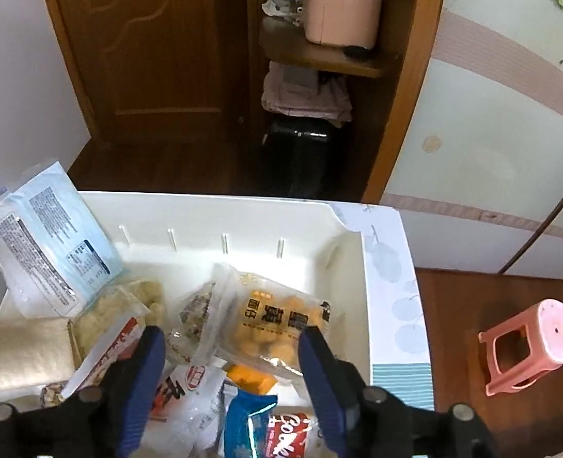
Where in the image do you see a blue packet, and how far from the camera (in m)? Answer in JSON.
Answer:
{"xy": [248, 431], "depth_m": 0.199}

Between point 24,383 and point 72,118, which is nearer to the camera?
point 24,383

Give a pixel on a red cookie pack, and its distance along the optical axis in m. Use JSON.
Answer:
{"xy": [292, 442], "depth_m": 0.218}

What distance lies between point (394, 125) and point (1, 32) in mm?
1330

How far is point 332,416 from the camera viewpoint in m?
0.07

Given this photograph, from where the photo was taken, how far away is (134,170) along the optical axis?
54.54 inches

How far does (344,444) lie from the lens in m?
0.06

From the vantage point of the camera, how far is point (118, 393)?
0.223 ft

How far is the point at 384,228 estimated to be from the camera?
1.303 feet

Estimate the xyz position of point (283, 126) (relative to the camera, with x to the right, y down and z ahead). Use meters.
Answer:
(0.014, -0.326, 0.979)

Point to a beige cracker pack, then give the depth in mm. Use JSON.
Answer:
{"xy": [18, 354], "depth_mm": 173}

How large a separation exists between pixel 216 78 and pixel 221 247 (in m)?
1.15

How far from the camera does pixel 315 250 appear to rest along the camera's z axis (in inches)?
13.29

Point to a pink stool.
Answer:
(529, 345)

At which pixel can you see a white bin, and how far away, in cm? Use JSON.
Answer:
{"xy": [219, 204], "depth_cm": 29.0}

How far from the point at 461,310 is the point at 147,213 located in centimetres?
120.5

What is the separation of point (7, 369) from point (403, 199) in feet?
3.11

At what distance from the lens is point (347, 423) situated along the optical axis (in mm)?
66

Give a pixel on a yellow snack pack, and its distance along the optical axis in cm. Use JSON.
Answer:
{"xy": [272, 319], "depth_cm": 25.3}

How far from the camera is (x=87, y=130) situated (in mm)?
1391

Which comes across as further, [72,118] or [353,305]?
[72,118]

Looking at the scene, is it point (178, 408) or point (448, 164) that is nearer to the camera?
point (178, 408)

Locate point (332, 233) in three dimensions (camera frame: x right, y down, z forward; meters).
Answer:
(0.051, 0.005, 0.316)
